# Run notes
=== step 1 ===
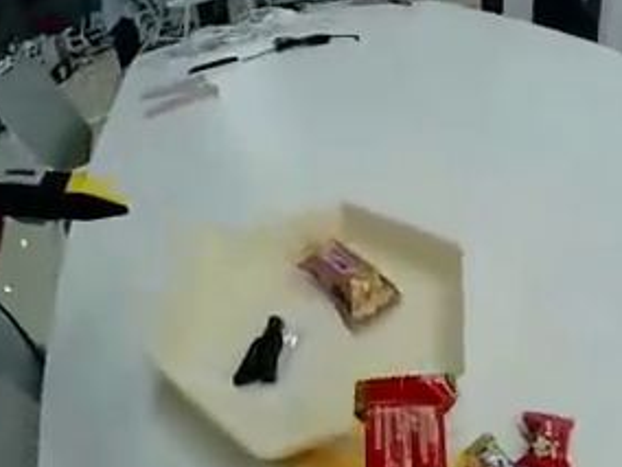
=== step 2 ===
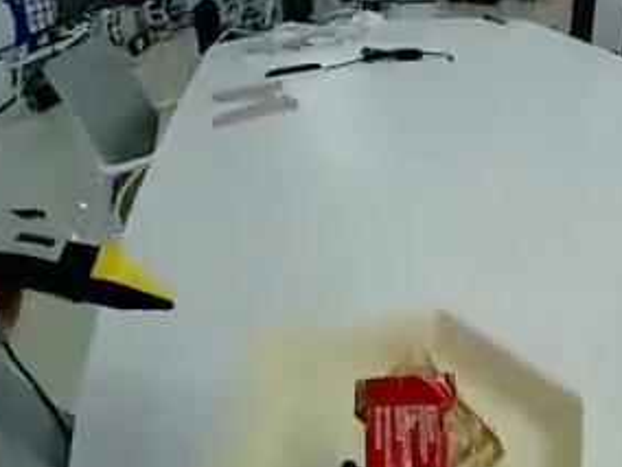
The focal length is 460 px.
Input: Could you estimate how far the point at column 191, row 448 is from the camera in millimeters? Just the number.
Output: 269
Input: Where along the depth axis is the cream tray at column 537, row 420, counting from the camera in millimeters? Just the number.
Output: 230
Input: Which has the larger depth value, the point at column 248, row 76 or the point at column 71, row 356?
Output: point at column 71, row 356
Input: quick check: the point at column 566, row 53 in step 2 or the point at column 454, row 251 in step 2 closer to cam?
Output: point at column 454, row 251 in step 2
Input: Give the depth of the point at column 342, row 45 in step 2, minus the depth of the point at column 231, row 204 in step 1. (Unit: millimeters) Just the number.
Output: 674
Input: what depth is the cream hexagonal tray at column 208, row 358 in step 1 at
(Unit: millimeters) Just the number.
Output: 301
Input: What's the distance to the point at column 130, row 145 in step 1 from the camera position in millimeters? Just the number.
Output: 695
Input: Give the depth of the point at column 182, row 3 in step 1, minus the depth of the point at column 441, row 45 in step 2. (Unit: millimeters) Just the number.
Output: 3757
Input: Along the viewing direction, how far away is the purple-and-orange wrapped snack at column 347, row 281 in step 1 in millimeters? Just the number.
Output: 311
